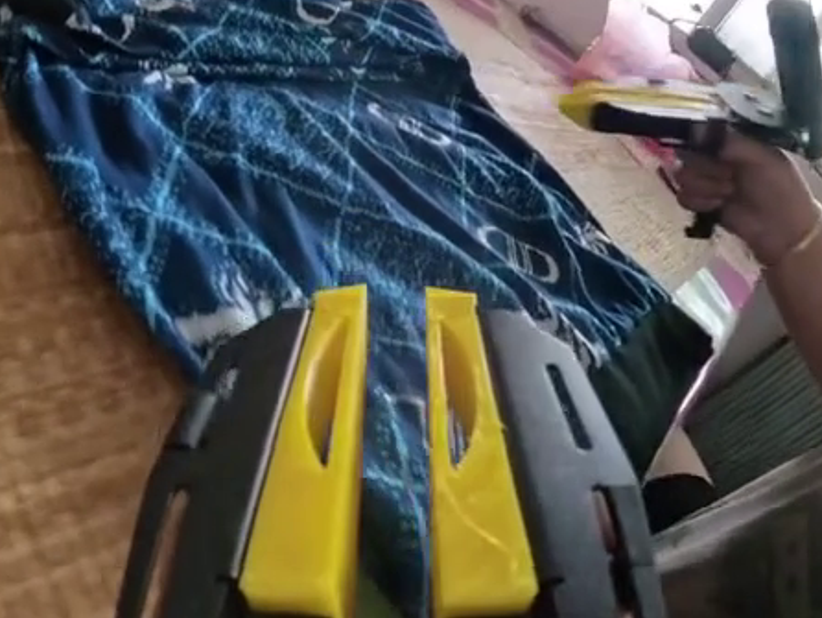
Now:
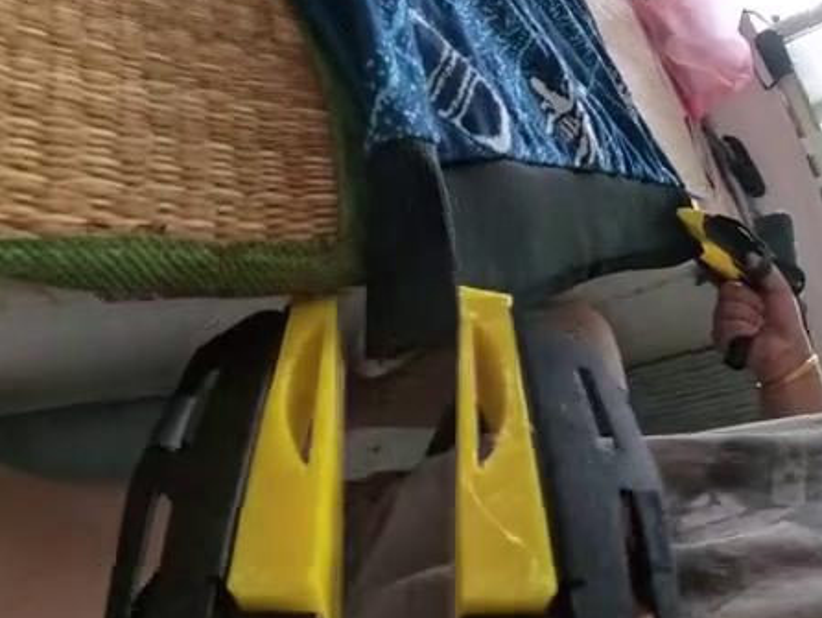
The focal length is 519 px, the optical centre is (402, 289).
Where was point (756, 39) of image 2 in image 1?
[689, 44]
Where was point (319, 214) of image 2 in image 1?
out of view
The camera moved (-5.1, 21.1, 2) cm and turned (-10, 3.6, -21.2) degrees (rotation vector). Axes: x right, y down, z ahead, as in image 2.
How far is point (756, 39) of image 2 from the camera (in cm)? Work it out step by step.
Same point in image 1: (689, 44)
Lens distortion: too large to triangulate
Depth ≈ 178.4 cm
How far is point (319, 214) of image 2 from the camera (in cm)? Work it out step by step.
Same point in image 1: out of view, so can't triangulate
Depth ≈ 21.8 cm
